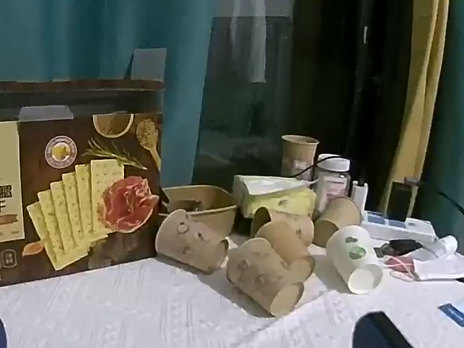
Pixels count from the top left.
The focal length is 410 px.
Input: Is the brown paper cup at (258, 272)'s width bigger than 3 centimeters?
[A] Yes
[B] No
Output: A
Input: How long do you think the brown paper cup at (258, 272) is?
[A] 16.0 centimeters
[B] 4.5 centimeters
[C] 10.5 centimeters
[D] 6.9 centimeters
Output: C
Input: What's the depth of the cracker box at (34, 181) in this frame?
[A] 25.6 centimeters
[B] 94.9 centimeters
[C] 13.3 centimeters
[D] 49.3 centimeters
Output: D
